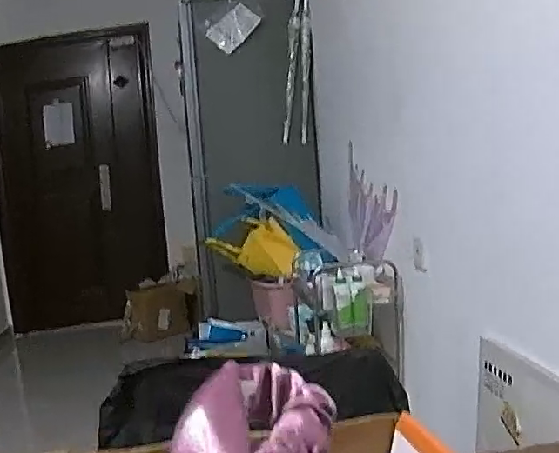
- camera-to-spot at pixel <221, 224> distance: 2.72 m.
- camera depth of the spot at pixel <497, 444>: 1.21 m.
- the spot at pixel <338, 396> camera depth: 1.01 m.
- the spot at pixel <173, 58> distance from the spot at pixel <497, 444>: 3.91 m.
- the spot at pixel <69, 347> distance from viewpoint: 3.97 m.
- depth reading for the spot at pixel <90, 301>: 4.55 m.
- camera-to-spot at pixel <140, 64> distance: 4.51 m.
